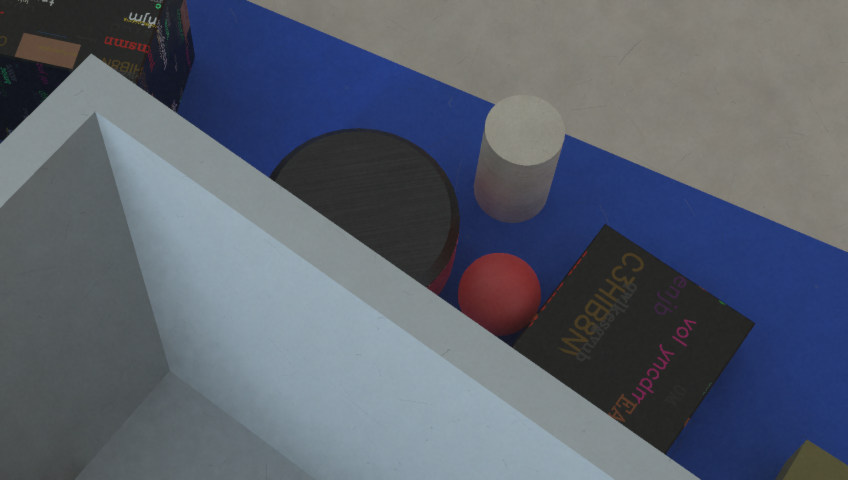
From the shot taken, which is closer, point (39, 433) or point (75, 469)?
point (39, 433)

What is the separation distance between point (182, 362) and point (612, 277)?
0.594 feet

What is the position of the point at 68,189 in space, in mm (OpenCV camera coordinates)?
(-106, -15, 445)

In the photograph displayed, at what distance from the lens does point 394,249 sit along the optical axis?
0.620 meters

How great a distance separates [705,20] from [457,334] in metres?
1.331

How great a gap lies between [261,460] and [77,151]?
214mm

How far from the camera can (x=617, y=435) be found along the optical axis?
397mm

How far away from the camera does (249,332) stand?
505 millimetres

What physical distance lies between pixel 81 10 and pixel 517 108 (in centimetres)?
18.4

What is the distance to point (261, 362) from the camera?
0.525 m

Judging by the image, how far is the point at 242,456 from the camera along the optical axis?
612 millimetres

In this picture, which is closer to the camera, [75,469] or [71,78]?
[71,78]

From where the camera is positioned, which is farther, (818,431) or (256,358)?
(818,431)

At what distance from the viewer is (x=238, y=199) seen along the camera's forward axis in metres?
0.421

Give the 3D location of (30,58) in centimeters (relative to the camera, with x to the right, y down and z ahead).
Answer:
(-15.8, -7.3, 60.0)

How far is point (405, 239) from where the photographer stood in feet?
2.042

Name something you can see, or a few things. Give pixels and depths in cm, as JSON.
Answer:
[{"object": "ball", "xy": [499, 293], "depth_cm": 61.6}, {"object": "cylinder", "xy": [518, 158], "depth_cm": 61.9}]

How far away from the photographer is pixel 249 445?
24.19 inches
